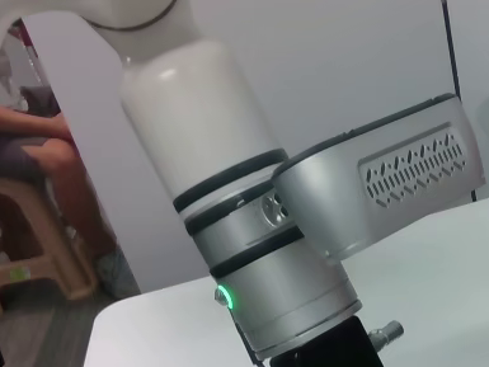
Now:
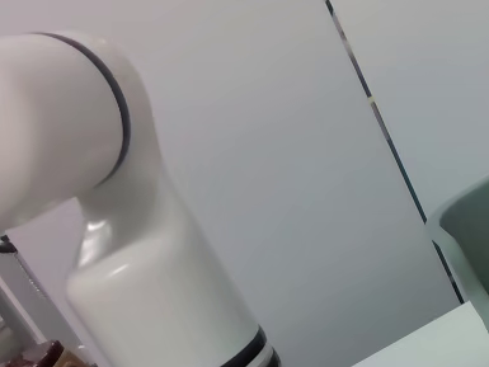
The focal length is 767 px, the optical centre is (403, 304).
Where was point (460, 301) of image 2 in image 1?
[473, 197]
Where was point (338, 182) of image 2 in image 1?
[380, 38]
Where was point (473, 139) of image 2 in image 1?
out of view
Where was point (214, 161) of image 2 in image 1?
out of view
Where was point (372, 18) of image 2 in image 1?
out of view
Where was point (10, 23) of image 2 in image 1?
out of view
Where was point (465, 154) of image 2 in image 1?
out of view
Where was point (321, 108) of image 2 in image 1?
out of view
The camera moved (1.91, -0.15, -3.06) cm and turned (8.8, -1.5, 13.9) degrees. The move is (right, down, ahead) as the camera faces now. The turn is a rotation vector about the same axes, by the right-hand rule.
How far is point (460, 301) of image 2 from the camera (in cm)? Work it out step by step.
In image 1: (473, 197)
Lens distortion: small
Without the rotation = (473, 197) rotated by (-8.8, 1.5, -13.9) degrees = (479, 298)
Shift in x = 479 - 460 = 19 px
Pixels from centre = 479 - 403 = 76 px
Depth = (focal length * move right - pixels from centre * move ahead) / shift = (767 * 1.91 - 76 * (-3.06)) / 19 = (1464.97 - (-232.56)) / 19 = 1697.53 / 19 = 89.3 cm
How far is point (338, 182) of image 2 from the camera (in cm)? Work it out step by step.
In image 1: (380, 38)
Lens distortion: small
Without the rotation = (380, 38) rotated by (-8.8, 1.5, -13.9) degrees = (354, 174)
Shift in x = 354 - 338 = 16 px
Pixels from centre = 354 - 403 = -49 px
Depth = (focal length * move right - pixels from centre * move ahead) / shift = (767 * 1.91 - (-49) * (-3.06)) / 16 = (1464.97 - 149.94) / 16 = 1315.03 / 16 = 82.2 cm
